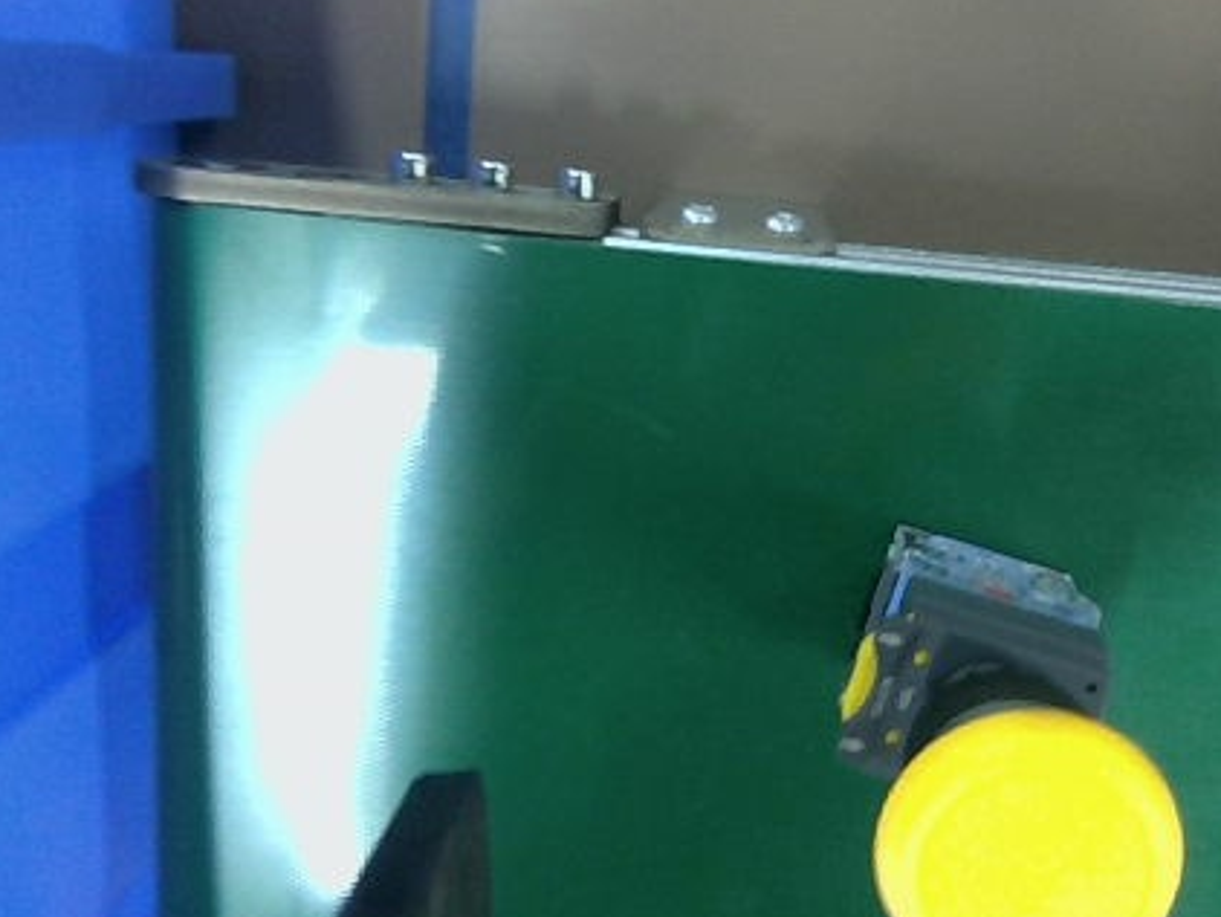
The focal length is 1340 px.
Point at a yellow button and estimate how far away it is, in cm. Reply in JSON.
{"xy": [1025, 834], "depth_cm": 17.3}
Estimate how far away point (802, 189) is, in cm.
29.6
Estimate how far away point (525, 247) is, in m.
0.226
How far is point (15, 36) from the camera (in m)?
0.215
